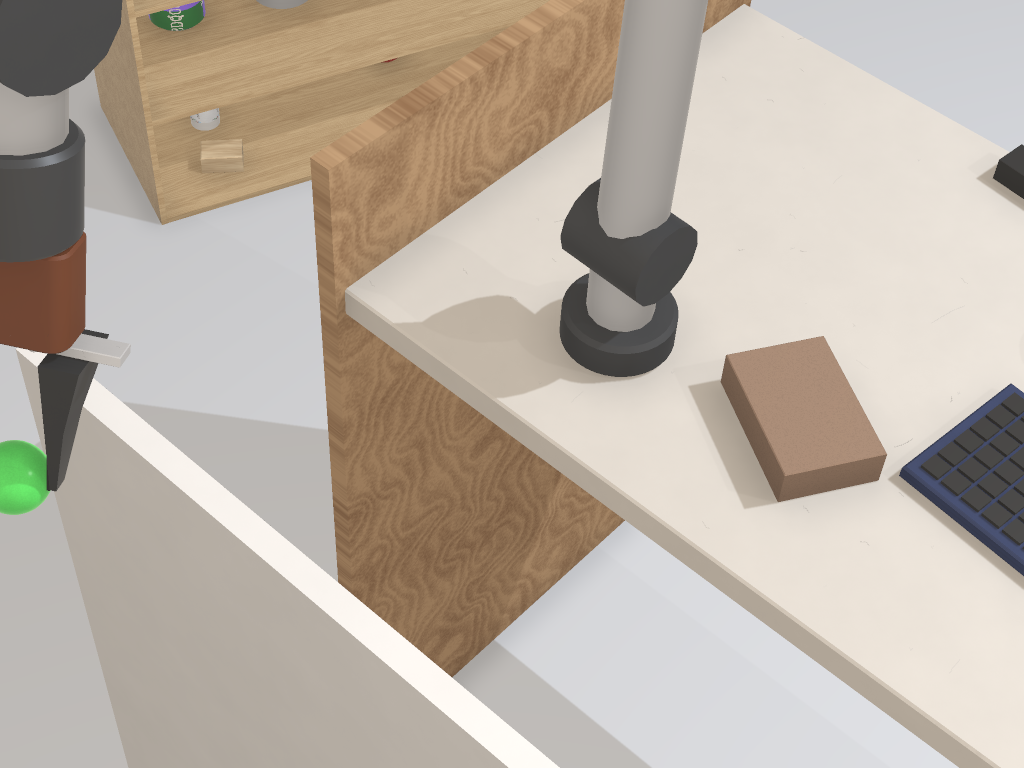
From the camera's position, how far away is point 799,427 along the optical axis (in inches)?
50.47

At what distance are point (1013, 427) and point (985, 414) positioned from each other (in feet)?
0.077

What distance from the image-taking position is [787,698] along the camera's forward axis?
205.7cm

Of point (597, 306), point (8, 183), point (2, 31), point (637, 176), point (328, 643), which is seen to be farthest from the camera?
point (597, 306)

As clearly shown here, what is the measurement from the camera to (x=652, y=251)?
1.249 m

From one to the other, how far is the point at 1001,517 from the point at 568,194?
460 mm

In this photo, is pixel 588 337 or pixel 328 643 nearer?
pixel 328 643

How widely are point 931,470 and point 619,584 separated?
90.8cm

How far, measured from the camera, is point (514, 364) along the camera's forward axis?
4.446 feet

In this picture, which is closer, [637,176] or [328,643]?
[328,643]

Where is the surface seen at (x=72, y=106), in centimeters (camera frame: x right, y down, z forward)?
(-68.1, -43.0, 268.8)

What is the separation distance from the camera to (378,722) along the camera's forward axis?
3.550 ft

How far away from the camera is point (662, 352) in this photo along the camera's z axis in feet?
4.411

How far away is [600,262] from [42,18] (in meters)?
0.594

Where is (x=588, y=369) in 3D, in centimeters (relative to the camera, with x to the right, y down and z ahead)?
(5.9, -1.1, 135.0)

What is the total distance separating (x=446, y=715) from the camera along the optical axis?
0.998 m

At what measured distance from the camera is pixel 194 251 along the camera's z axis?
98.26 inches

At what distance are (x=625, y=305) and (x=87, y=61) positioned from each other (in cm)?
60.2

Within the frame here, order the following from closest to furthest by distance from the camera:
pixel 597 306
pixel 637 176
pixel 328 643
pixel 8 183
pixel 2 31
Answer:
pixel 2 31, pixel 8 183, pixel 328 643, pixel 637 176, pixel 597 306

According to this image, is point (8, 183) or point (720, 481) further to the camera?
point (720, 481)

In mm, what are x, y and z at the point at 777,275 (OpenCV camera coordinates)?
(219, -89, 1429)

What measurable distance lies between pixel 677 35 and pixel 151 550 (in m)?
0.500

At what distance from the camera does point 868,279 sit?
1.431 meters
